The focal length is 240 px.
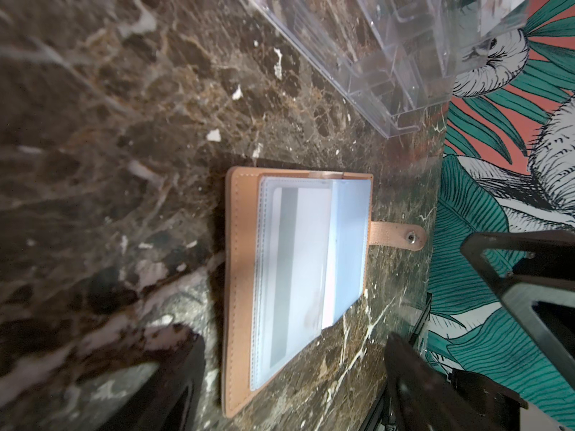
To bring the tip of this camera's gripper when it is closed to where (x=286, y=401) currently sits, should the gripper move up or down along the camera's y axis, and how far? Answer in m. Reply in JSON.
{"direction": "down", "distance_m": 0.062}

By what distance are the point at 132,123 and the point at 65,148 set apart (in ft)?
0.058

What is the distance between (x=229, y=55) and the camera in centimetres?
9.4

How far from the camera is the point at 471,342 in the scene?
2.060ft

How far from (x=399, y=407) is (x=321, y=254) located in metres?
0.080

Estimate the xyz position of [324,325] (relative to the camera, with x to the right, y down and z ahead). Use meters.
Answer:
(0.025, 0.071, 0.168)

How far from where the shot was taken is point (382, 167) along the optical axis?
24.9cm

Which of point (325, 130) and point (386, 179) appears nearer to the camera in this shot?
point (325, 130)

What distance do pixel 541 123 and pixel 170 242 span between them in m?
0.768

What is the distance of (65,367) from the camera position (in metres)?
0.068

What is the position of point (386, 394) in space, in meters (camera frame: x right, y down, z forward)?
(0.144, 0.242, 0.355)

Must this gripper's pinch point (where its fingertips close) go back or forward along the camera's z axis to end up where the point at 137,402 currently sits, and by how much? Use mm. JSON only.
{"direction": "back", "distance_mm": 30}

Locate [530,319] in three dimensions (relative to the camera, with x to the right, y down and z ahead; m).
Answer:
(0.134, 0.054, 0.133)

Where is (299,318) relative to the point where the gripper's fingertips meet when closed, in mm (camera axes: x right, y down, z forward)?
(6, 8, 46)

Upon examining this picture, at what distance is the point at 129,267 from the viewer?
0.252ft

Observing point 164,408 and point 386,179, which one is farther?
point 386,179

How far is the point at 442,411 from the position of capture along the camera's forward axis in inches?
2.38

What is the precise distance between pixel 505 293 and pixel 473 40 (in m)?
0.185

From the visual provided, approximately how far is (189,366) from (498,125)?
764 mm

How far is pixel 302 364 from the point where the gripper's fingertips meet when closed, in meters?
0.087

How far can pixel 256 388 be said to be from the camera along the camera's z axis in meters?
0.120

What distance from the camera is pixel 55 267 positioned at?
0.064 meters

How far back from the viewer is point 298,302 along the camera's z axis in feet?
0.452

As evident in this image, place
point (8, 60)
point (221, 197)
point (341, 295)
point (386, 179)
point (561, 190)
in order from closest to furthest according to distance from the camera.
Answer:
point (8, 60), point (221, 197), point (341, 295), point (386, 179), point (561, 190)

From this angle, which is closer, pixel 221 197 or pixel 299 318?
pixel 221 197

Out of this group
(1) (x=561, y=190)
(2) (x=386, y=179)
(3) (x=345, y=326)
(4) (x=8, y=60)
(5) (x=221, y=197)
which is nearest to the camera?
(4) (x=8, y=60)

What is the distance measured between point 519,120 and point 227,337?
0.754m
